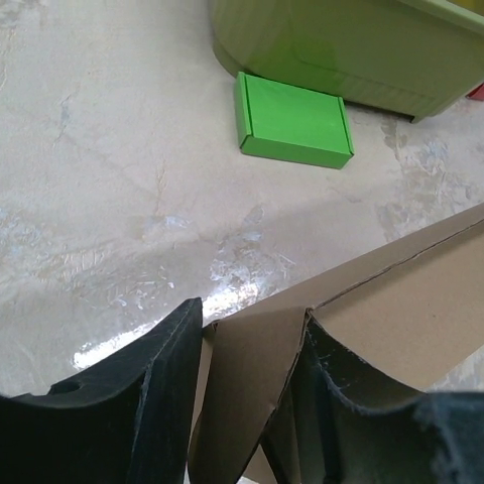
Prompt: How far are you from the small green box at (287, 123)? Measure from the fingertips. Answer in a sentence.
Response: The straight-line distance between the gripper tips and the small green box at (287, 123) is 30.4 cm.

